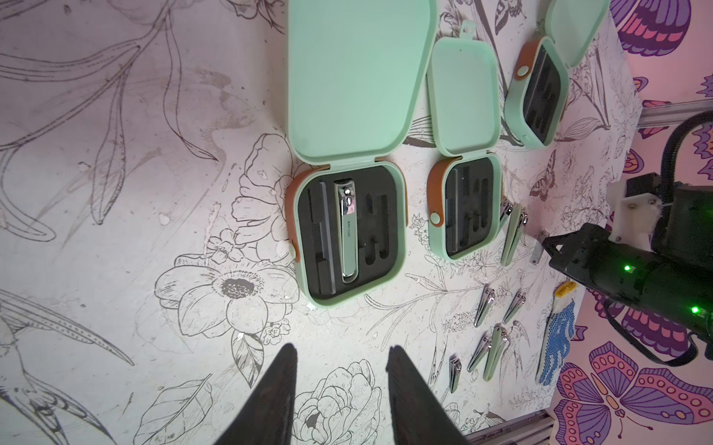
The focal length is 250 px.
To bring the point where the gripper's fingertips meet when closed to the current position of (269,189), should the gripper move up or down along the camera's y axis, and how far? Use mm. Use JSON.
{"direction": "up", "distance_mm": 71}

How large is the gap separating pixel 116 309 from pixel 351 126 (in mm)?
187

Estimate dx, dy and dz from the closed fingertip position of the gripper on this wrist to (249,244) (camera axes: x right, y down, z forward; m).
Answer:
(-0.071, -0.032, 0.091)

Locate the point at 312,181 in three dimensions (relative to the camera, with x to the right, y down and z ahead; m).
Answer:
(-0.024, -0.027, 0.189)

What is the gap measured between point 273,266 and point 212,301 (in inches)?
1.86

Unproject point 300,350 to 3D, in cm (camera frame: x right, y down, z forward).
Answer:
(-3.9, 11.0, 22.3)

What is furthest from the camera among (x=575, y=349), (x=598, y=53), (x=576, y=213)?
(x=575, y=349)

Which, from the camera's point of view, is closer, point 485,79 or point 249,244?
point 249,244

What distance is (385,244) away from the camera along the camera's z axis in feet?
0.78

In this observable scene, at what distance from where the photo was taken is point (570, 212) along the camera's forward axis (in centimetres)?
47.3

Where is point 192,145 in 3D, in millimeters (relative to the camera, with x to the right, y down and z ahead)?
(-97, -44, 159)

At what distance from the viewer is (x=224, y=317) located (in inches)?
7.32

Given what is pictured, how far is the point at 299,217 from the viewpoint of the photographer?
189 millimetres

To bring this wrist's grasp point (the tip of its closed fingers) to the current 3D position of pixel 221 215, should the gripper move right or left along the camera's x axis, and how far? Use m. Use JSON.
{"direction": "left", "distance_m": 0.085}

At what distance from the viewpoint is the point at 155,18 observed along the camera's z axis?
0.14 metres

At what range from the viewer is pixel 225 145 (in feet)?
0.55

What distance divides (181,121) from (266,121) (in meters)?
0.05

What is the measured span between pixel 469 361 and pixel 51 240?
46.0 centimetres

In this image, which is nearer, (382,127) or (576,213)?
(382,127)

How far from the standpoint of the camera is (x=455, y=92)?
26.3 cm

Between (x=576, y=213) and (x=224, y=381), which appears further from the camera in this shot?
(x=576, y=213)

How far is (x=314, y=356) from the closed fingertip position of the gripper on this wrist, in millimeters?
155

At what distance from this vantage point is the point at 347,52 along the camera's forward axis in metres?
0.15

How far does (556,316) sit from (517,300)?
0.16m

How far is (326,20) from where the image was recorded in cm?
13.8

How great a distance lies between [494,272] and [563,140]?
24.4 cm

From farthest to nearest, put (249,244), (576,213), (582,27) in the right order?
(576,213) → (582,27) → (249,244)
